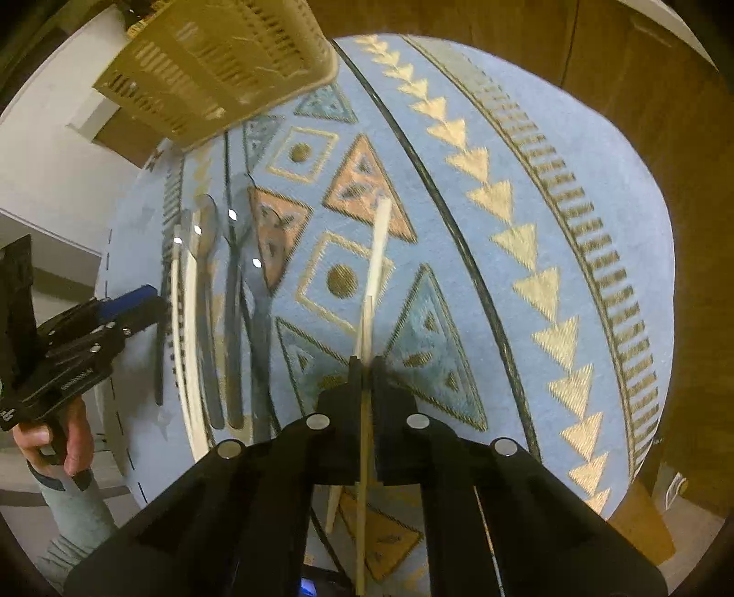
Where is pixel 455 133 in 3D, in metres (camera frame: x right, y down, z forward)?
(0.057, -0.105, 0.150)

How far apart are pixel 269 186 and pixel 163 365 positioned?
16.8cm

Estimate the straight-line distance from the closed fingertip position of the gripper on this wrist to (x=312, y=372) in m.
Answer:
0.037

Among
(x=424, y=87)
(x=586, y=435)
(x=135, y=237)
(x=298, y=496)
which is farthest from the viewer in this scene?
(x=135, y=237)

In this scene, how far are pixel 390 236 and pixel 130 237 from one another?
0.997ft

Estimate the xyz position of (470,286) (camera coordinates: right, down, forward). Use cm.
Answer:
(5.2, -0.7, 13.5)

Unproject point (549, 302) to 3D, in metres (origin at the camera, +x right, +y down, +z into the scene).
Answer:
(0.094, 0.001, 0.122)

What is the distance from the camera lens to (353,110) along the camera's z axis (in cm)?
17.5

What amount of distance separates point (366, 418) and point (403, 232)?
0.324ft

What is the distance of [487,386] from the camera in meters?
0.124

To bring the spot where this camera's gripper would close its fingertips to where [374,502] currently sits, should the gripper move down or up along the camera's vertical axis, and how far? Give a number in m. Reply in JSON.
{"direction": "down", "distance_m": 0.076}

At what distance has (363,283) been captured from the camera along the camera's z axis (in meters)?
0.150

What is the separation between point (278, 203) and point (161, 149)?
26.1 centimetres

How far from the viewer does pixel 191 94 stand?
6.26 inches

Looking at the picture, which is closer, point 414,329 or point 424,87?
point 414,329

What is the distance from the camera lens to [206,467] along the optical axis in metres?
0.057

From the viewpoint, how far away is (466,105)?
0.498 feet

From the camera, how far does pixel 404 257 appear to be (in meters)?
0.146

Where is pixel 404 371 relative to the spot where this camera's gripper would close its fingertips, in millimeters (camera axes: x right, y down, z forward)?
(18, -1, 8)

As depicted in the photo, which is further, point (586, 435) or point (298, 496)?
point (586, 435)

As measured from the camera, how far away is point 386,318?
144 millimetres

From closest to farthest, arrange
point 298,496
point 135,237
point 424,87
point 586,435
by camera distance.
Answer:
point 298,496 → point 586,435 → point 424,87 → point 135,237

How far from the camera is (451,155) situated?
149mm

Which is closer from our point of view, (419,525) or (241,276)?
(419,525)

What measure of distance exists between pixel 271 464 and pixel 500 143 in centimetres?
19.4

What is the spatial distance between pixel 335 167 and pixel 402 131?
2.00 inches

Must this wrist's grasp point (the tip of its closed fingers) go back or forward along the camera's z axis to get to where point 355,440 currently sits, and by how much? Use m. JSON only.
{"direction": "back", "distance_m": 0.053}
